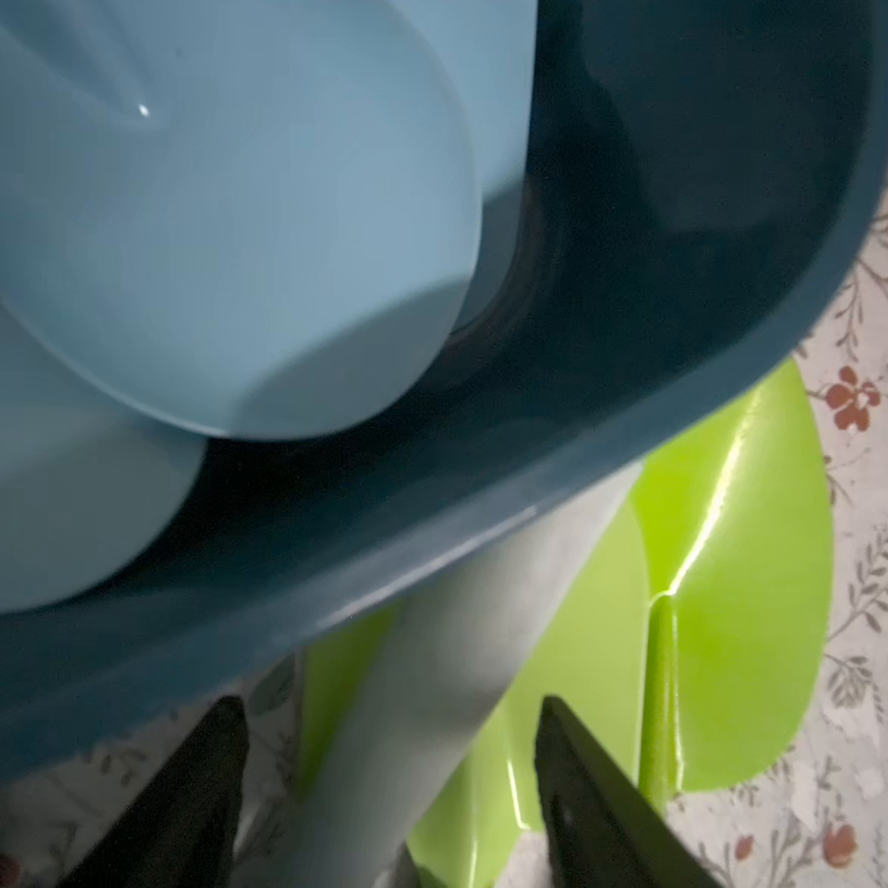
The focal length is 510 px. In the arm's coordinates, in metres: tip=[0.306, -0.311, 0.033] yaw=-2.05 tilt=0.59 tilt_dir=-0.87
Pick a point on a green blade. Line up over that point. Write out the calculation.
Green blade: pixel (737, 569)
Where the gripper would land: (387, 721)
Error right in the picture ≈ 0.089 m
Error up in the picture ≈ 0.022 m
Picture right, in the arm's axes = (cos(yaw), sin(yaw)) = (cos(-2.05), sin(-2.05)) = (-0.461, -0.887)
Picture up, in the arm's axes = (-sin(yaw), cos(yaw)) = (0.887, -0.461)
Move = error right × picture right + error up × picture up = 0.089 × (-0.461, -0.887) + 0.022 × (0.887, -0.461) = (-0.022, -0.089) m
Goal = tip + move = (0.306, -0.311) + (-0.022, -0.089) = (0.284, -0.400) m
Length of the move = √((-0.022)² + (-0.089)²) = 0.092 m
Already lined up (within 0.02 m)? 0.092 ≥ 0.02, so no
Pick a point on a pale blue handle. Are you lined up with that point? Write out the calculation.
Pale blue handle: pixel (435, 640)
Where the gripper would land: (387, 721)
Error right in the picture ≈ 0.006 m
Error up in the picture ≈ 0.018 m
Picture right, in the arm's axes = (cos(yaw), sin(yaw)) = (cos(-2.05), sin(-2.05)) = (-0.461, -0.887)
Picture up, in the arm's axes = (-sin(yaw), cos(yaw)) = (0.887, -0.461)
Move = error right × picture right + error up × picture up = 0.006 × (-0.461, -0.887) + 0.018 × (0.887, -0.461) = (0.013, -0.014) m
Goal = tip + move = (0.306, -0.311) + (0.013, -0.014) = (0.319, -0.325) m
Length of the move = √(0.013² + (-0.014)²) = 0.019 m
Lined up (within 0.02 m)? 0.019 < 0.02, so yes
